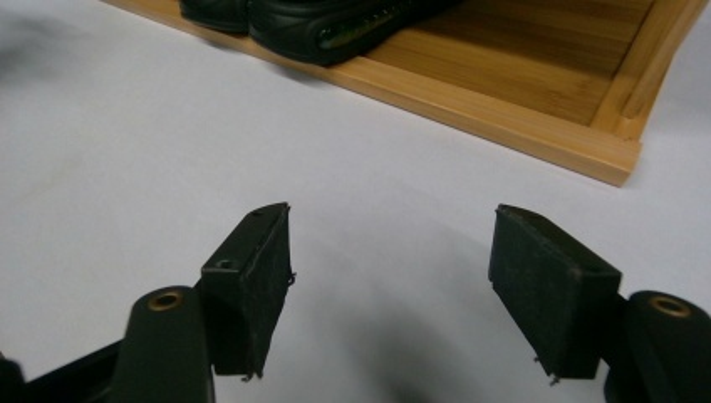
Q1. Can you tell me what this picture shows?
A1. A robot gripper's two open dark jaws are over a white surface, with a wooden tray-like object holding something black and shoe-like beyond them.

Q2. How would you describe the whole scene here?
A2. Two dark gripper jaws reach in from the lower left and lower right, with nothing held between them. Below them is a plain white surface with soft shadows. At the top is a light brown wooden piece with a raised edge, and a glossy black object rests on it.

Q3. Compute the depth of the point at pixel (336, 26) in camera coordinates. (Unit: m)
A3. 0.200 m

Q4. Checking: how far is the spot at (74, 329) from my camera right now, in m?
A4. 0.141 m

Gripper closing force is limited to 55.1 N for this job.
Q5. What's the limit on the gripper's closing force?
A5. 55.1 N

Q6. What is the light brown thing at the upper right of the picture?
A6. A wooden tray or shelf

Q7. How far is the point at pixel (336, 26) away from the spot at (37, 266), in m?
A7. 0.186 m

